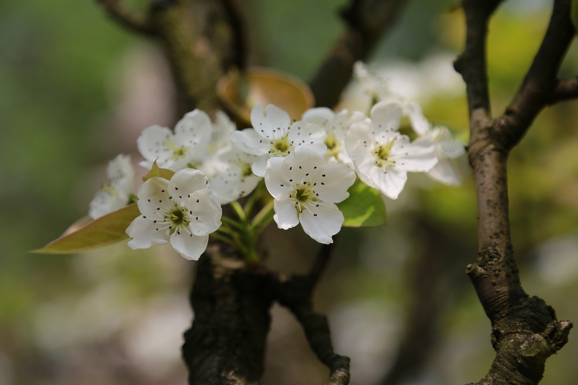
Operator: Find the distance between the small green leaflet located at 93,232 and the camera. Give it in centimetres. Leave out the unit.
Robot: 22.8
Operator: Depth-wise, the point at 221,321 or the point at 204,228: which comes first?
Robot: point at 204,228
Operator: From where this photo was taken, how far away is the point at 376,169 (centimetres)? Leave out the unit.
Robot: 22.5
Operator: Estimate how far from the lens the out-of-focus white flower located at 276,136 is. Give it in centimetres. Leave out the unit.
Robot: 22.9
Operator: Please report the distance between the lens and the point at 160,197. Give it in centimetres. Leave out the unit.
Robot: 21.4
Operator: How far is the out-of-focus white flower located at 276,136 located from the small green leaflet located at 93,232 (centimetres)? Leave out the unit.
Robot: 7.3
Operator: Measure the point at 376,169 to the point at 221,321, straight line. Give it in centimetres. Leave out the unit.
Robot: 8.5
